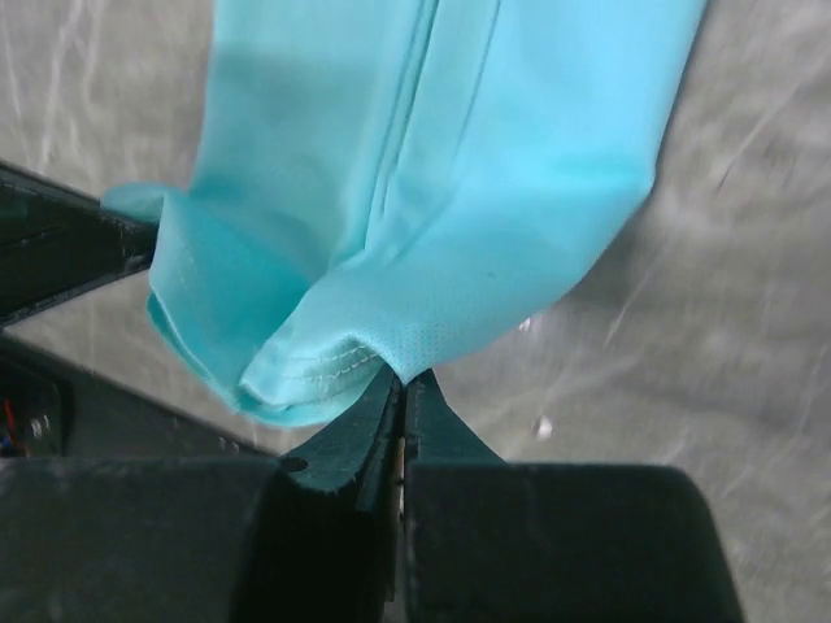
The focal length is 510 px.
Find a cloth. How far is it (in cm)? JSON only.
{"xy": [420, 168], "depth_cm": 21.9}
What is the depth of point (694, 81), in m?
0.181
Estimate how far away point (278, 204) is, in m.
0.252
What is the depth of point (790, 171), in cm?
17.5
